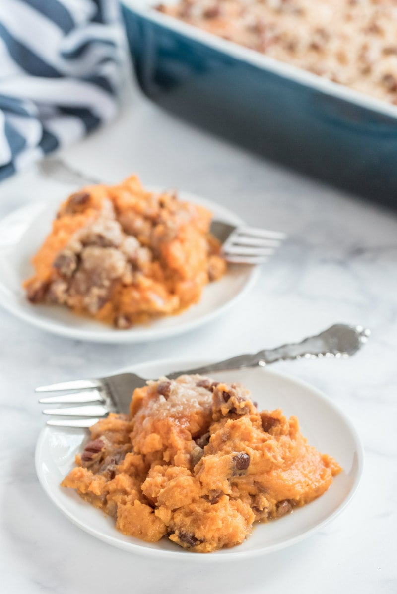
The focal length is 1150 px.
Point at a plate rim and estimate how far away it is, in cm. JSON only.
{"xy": [231, 551], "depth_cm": 50.4}
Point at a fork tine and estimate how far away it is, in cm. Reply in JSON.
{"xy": [79, 411], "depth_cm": 57.3}
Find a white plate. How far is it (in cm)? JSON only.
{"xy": [264, 536], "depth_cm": 51.3}
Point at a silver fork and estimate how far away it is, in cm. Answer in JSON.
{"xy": [128, 383], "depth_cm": 59.2}
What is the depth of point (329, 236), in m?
0.783
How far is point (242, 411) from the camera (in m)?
0.531
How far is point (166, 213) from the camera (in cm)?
69.1
